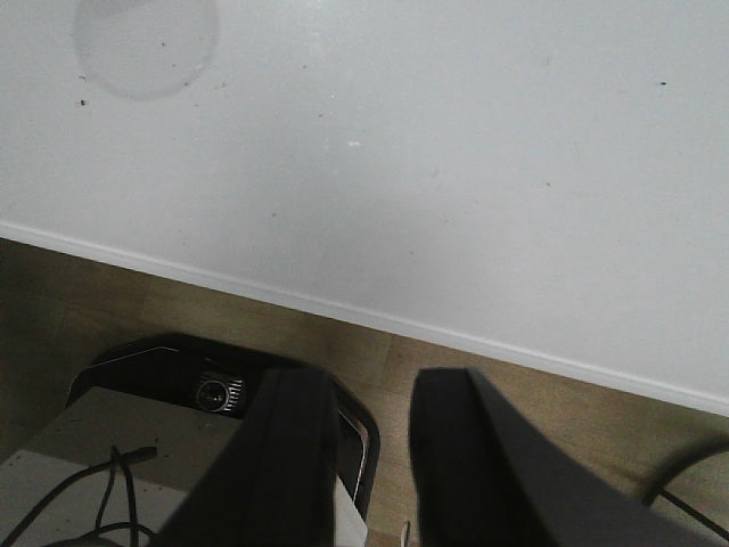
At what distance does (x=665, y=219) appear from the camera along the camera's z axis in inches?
13.23

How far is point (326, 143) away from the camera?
0.35m

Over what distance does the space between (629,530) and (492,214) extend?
0.930 feet

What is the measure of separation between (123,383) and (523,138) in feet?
3.01

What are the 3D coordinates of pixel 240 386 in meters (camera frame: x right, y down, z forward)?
(-0.221, 0.233, 1.035)

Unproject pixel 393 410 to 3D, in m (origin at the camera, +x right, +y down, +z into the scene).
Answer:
(0.063, 0.291, 1.089)

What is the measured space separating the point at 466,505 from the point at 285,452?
0.03m

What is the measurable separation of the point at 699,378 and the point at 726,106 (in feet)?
0.54

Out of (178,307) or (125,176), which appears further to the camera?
(178,307)

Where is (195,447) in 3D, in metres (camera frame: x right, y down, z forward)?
(-0.245, 0.276, 0.835)

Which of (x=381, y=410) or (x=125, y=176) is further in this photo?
(x=381, y=410)

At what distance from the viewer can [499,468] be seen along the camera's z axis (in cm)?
8.2

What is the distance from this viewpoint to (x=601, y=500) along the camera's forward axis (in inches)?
2.82

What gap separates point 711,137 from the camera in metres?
0.34

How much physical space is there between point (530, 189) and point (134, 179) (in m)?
0.24

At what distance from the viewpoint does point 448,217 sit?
34.0cm

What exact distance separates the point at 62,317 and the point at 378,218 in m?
1.01

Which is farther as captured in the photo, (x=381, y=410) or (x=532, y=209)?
(x=381, y=410)

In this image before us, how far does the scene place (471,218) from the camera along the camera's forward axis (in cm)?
34.0

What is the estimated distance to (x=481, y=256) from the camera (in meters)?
0.34

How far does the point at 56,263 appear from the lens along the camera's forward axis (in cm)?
114.4
